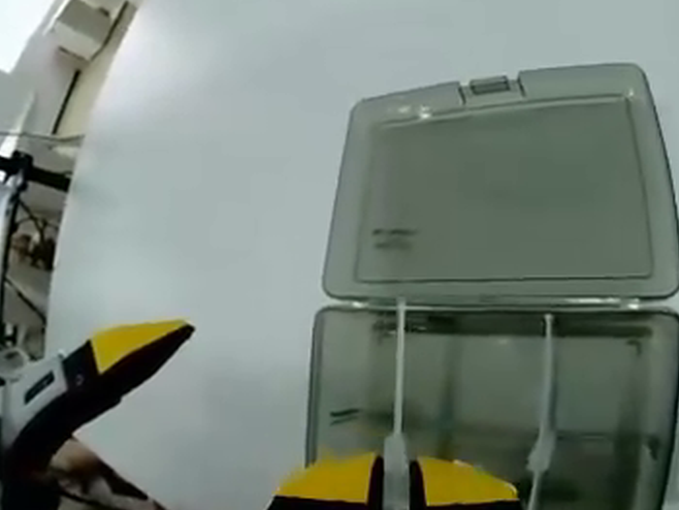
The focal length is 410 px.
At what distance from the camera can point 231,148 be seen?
13.36 inches

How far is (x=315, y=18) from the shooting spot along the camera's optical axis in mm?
326

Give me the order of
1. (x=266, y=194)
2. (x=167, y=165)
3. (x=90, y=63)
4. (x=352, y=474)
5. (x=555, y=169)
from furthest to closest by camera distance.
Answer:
(x=90, y=63)
(x=167, y=165)
(x=266, y=194)
(x=555, y=169)
(x=352, y=474)

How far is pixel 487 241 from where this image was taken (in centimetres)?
17.5

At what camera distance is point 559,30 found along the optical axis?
0.199 meters

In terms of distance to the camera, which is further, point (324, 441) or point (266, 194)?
point (266, 194)

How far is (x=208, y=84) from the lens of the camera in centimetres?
39.7

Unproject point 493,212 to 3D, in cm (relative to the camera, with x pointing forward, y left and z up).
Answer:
(17.7, -7.0, 2.0)

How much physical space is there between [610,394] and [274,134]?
11.23 inches

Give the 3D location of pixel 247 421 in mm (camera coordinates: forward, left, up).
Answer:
(267, 67, -115)

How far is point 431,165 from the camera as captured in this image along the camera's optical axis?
201mm

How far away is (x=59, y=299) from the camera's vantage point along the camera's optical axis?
0.541 meters

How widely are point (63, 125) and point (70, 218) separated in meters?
4.297

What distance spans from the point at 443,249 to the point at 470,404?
78mm

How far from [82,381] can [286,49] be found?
1.008 ft

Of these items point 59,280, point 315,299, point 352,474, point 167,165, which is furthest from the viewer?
point 59,280

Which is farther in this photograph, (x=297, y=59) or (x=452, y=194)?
(x=297, y=59)

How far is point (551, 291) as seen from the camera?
5.94 inches

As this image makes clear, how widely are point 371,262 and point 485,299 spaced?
0.202ft

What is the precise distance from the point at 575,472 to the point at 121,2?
5.054 meters

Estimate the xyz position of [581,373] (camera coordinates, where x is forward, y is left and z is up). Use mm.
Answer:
(159, -110, -54)

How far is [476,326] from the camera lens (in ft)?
0.628

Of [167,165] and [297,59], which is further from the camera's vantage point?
[167,165]
